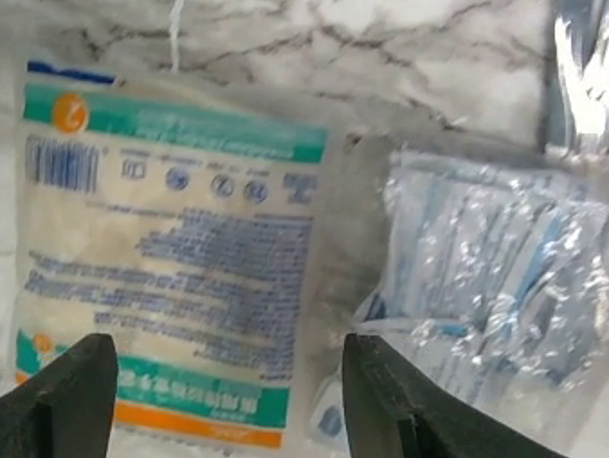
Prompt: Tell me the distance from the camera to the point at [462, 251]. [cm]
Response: 17.4 cm.

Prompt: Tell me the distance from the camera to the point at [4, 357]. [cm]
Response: 21.9 cm.

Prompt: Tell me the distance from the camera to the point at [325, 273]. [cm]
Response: 19.8 cm.

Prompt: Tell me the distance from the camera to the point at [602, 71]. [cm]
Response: 17.6 cm.

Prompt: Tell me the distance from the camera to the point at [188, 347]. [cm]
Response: 18.4 cm.

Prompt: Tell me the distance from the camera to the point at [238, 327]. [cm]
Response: 18.0 cm.

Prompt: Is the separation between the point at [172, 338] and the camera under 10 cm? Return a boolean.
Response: False

